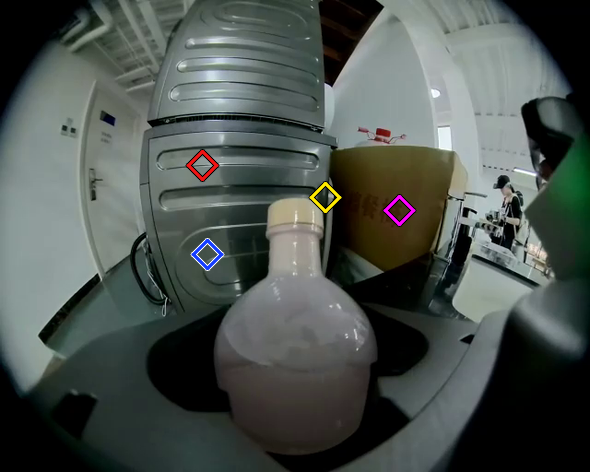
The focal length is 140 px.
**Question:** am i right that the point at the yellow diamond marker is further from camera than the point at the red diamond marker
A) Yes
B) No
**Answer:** A

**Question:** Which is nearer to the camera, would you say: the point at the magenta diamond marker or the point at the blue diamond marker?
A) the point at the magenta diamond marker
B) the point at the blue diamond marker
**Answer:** B

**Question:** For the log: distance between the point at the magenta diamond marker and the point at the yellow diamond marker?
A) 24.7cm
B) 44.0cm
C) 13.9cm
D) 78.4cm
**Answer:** A

